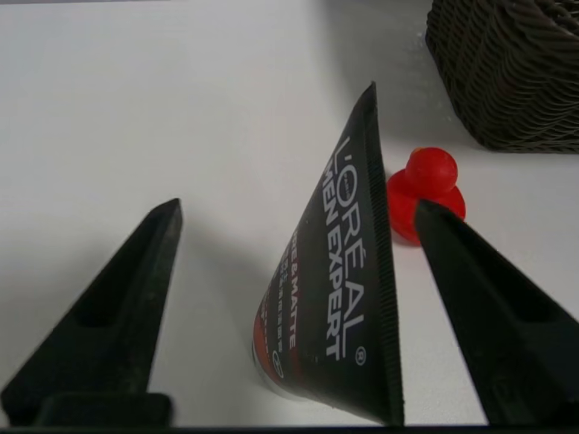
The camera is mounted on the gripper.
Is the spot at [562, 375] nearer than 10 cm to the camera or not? Yes.
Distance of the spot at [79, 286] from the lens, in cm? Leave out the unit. 20.1
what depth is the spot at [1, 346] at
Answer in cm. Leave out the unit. 18.2
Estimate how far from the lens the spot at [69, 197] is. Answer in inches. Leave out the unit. 8.9
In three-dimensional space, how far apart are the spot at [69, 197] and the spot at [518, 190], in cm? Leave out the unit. 28.4
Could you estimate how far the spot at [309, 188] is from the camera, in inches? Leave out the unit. 9.7
